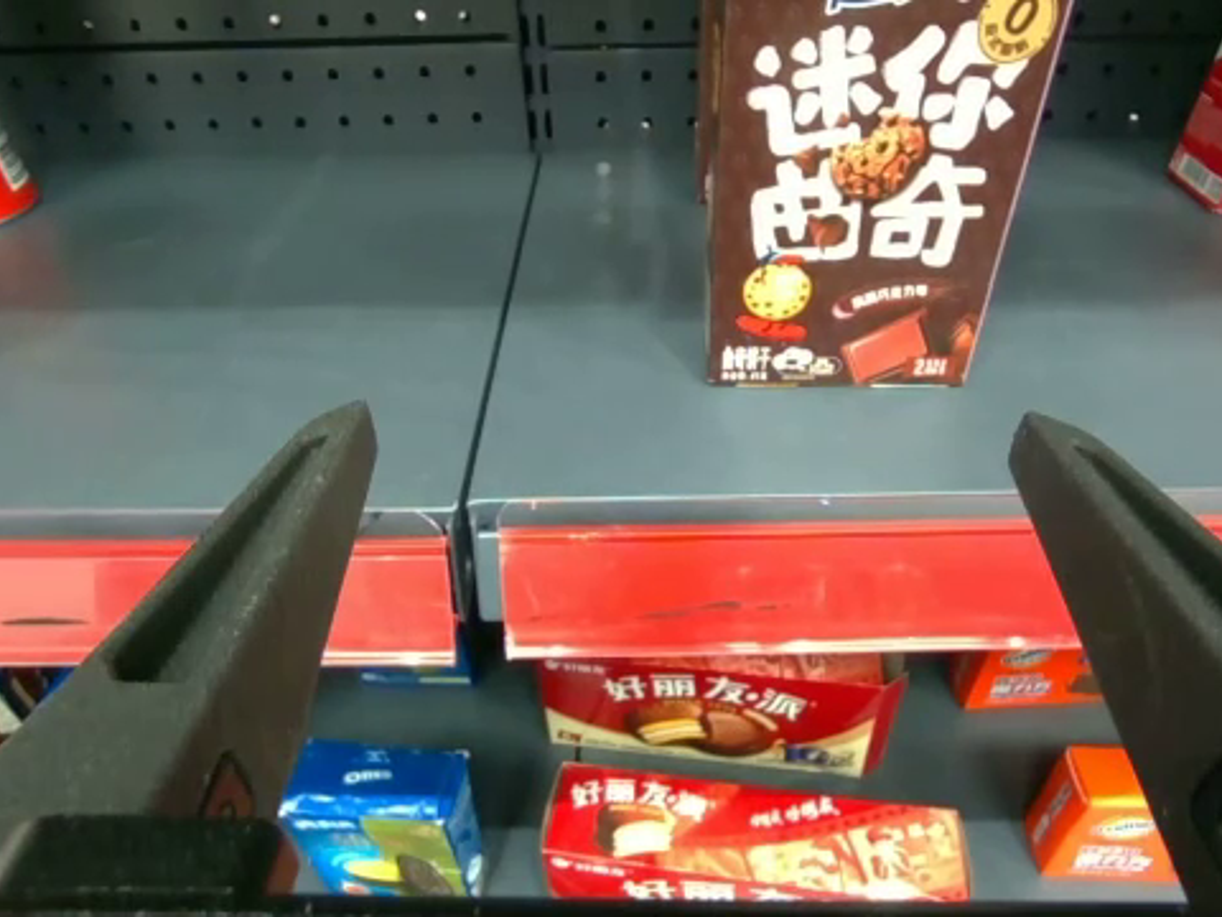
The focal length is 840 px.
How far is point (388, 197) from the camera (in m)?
0.433
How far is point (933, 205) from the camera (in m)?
0.253
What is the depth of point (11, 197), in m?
0.417
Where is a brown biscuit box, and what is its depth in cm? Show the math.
Location: (879, 92)
Opposite edges: (711, 192), (1017, 192)
Span in pixels = 1017 − 711 = 306 px
Real span ≈ 9.1 cm
Distance from the camera = focal length × real span ÷ span in pixels = 840 × 9.1 ÷ 306 = 25.0 cm
